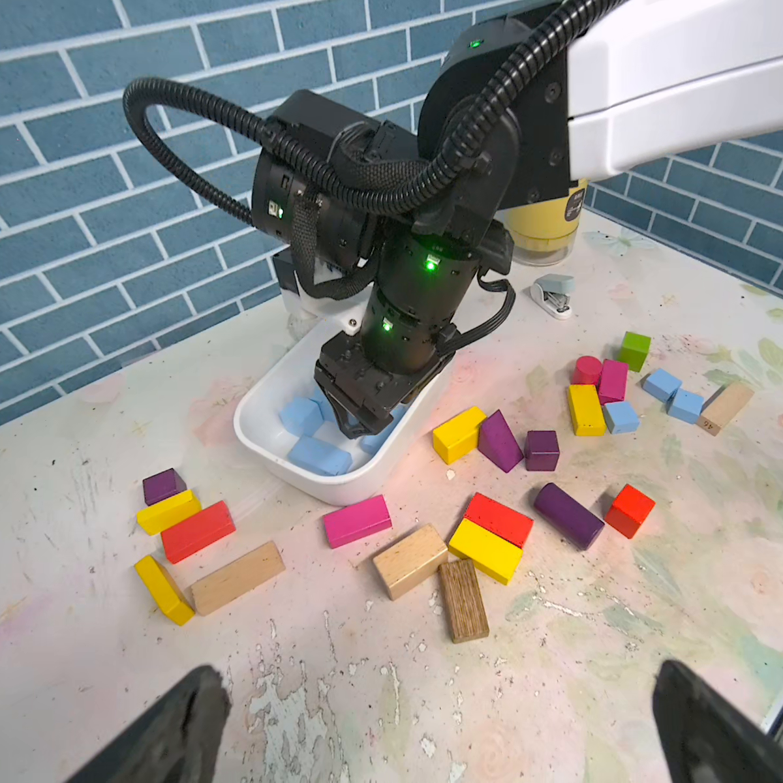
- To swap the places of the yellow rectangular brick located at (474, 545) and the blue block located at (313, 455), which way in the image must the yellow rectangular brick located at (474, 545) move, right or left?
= left
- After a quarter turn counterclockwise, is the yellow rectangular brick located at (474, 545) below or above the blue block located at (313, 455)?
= above
